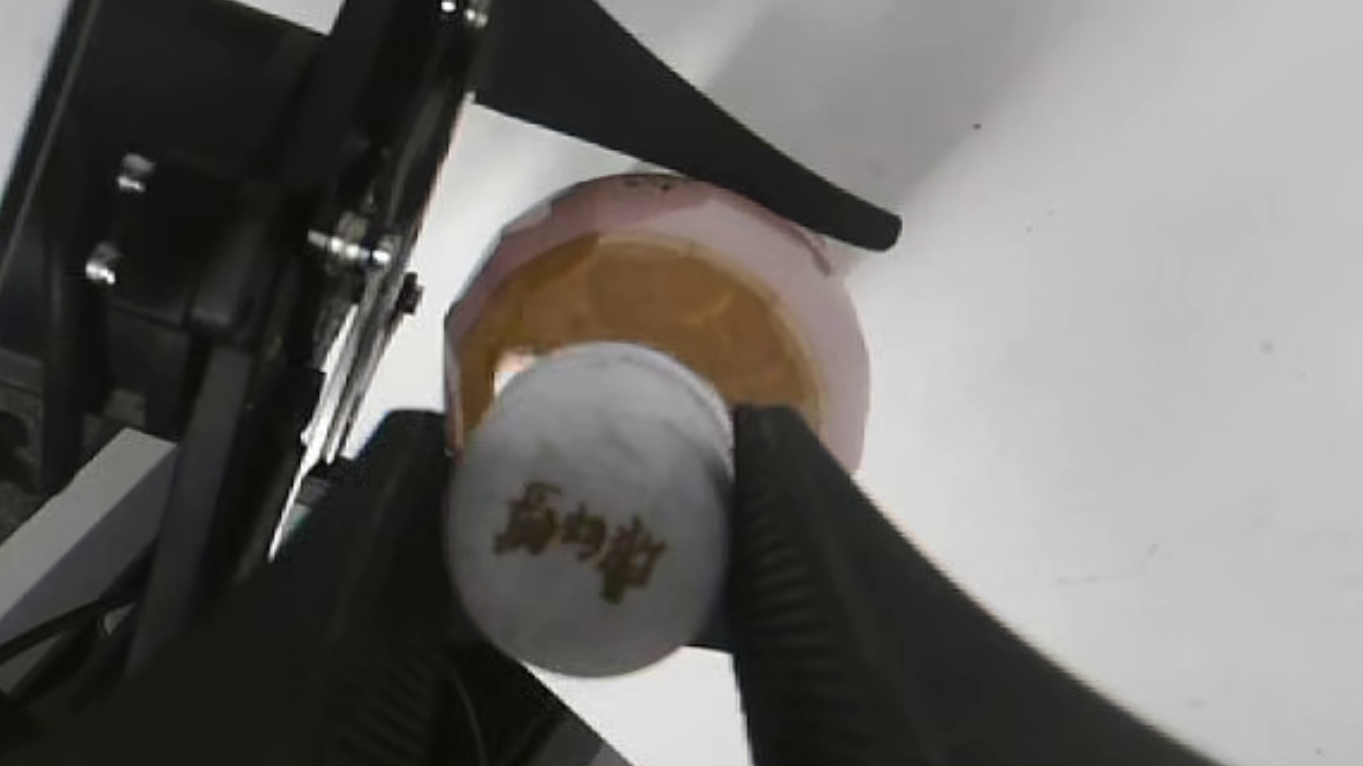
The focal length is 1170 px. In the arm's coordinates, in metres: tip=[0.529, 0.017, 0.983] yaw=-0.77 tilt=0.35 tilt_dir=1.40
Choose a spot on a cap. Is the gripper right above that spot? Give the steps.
Cap: pixel (588, 542)
Spot straight below the gripper: (593, 497)
Offset right in the picture ≈ 0.002 m
Offset up in the picture ≈ -0.001 m
Picture right, in the arm's axes = (cos(yaw), sin(yaw)) = (cos(-0.77), sin(-0.77)) = (0.718, -0.696)
Picture up, in the arm's axes = (-sin(yaw), cos(yaw)) = (0.696, 0.718)
Move = offset right · picture right + offset up · picture up = 0.002 · (0.718, -0.696) + (-0.001) · (0.696, 0.718) = (0.001, -0.002) m
Goal = tip + move = (0.529, 0.017) + (0.001, -0.002) = (0.530, 0.015) m
Distance to move = √(0.001² + (-0.002)²) = 0.002 m
Lined up (within 0.02 m)? 0.002 < 0.02, so yes
